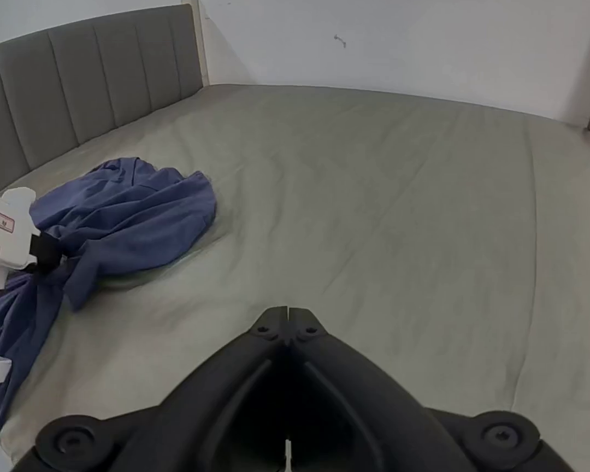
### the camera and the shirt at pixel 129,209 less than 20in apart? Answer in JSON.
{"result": true}

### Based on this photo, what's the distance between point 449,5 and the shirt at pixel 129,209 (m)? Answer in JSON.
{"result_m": 1.020}

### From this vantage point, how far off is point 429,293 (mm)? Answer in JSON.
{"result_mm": 315}

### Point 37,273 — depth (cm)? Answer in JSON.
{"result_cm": 31.6}

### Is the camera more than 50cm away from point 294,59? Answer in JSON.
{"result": true}

